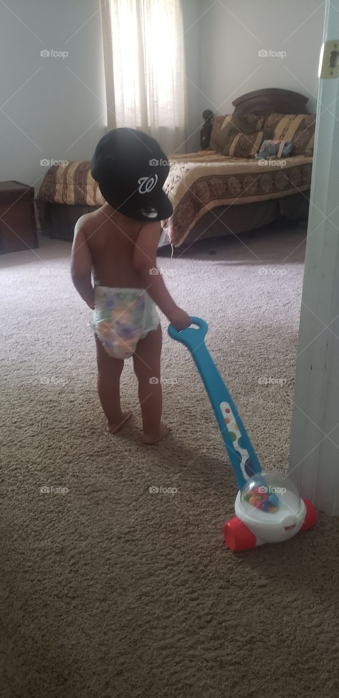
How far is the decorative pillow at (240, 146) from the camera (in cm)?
427.0
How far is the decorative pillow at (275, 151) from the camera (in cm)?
401.6
